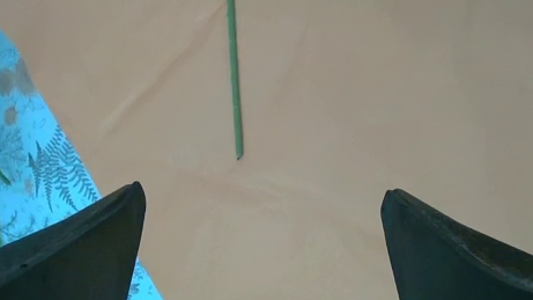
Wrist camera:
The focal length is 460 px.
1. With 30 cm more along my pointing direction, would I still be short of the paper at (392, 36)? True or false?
False
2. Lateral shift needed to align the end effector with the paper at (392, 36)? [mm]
Right by 85 mm
